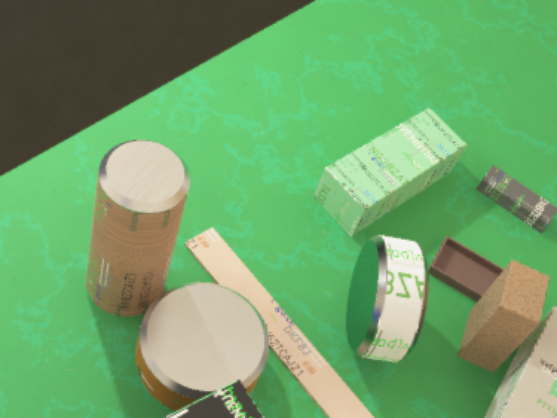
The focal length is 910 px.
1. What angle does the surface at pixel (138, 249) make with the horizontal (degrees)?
approximately 90 deg
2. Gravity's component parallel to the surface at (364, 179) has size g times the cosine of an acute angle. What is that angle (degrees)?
approximately 90 deg
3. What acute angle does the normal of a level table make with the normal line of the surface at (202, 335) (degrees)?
approximately 0 deg
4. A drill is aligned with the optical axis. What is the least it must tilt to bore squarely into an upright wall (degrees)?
approximately 53 deg
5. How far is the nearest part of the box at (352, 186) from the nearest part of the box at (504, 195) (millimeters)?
approximately 26mm
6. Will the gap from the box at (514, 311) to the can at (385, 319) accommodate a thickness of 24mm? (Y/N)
Y
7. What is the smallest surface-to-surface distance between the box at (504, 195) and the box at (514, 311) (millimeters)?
approximately 105mm
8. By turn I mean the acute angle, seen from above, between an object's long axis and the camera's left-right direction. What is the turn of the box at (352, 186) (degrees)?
approximately 41 deg
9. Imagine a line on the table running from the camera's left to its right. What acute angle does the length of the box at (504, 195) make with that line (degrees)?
approximately 35 deg
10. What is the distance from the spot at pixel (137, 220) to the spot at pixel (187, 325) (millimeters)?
approximately 97mm
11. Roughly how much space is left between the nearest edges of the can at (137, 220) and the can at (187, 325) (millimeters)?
approximately 5mm
